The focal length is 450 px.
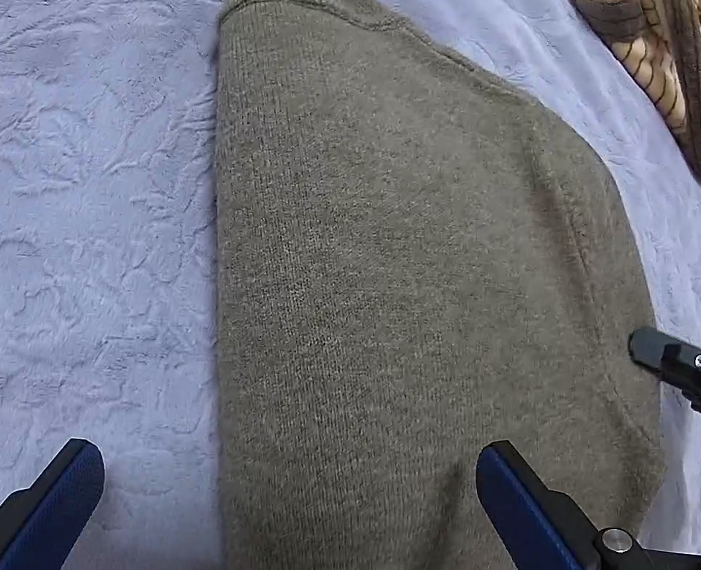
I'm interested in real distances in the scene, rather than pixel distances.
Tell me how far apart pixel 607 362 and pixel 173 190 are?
7.67 inches

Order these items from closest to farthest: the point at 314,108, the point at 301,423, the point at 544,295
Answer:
the point at 301,423 → the point at 314,108 → the point at 544,295

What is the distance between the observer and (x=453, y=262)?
0.478 feet

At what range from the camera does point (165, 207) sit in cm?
14.2

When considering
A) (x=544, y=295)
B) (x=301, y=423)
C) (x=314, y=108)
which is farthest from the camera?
(x=544, y=295)

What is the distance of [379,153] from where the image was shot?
0.142 metres

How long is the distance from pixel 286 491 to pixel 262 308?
0.162 ft

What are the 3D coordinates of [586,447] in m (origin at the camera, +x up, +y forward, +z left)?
(-0.067, 0.166, -0.104)

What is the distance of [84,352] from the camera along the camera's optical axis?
0.393 feet

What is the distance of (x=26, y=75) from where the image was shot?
12.7 centimetres

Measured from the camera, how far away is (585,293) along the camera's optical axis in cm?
17.9

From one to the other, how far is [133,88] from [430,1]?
19.3 centimetres

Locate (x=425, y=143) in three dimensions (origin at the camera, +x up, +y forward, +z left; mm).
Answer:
(51, 156, -28)

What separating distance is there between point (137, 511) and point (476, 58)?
28.6cm

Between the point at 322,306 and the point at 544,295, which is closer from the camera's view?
the point at 322,306

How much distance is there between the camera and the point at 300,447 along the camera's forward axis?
0.362ft

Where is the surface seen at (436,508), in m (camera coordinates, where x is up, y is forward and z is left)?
(-0.067, 0.123, -0.028)

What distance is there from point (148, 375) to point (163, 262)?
0.038 metres

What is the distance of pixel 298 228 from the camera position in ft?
0.406

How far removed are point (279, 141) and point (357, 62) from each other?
0.170ft

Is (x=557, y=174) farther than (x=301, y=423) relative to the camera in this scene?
Yes

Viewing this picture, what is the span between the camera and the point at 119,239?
13.2cm

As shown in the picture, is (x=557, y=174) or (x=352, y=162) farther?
(x=557, y=174)
